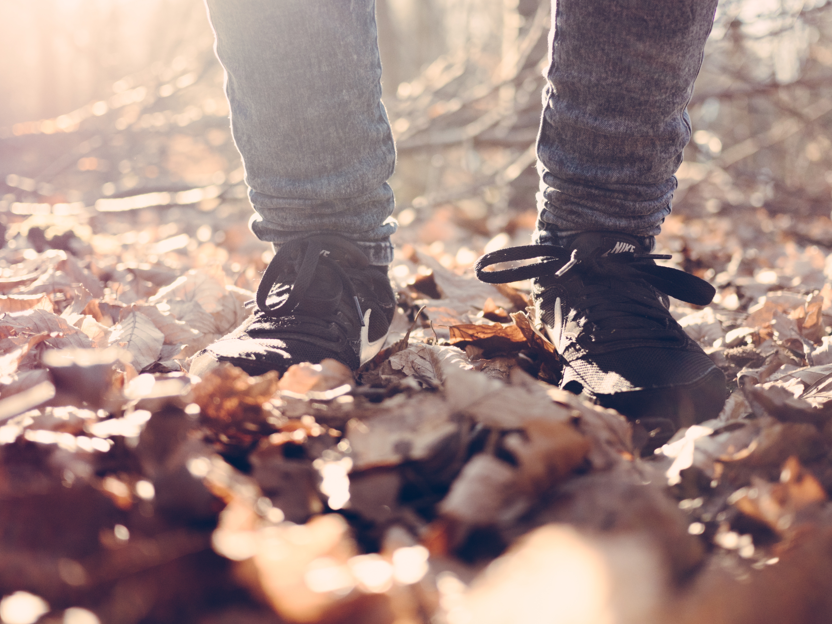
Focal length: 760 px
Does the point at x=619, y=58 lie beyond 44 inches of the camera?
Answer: no
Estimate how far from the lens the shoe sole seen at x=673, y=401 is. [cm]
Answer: around 45.6 centimeters
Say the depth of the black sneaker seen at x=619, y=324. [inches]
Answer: around 20.1 inches
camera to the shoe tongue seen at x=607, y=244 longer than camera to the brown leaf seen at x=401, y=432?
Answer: yes
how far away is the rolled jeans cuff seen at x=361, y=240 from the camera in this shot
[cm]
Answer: around 59.9 centimeters
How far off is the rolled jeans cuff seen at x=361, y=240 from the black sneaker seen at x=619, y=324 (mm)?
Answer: around 214 millimeters
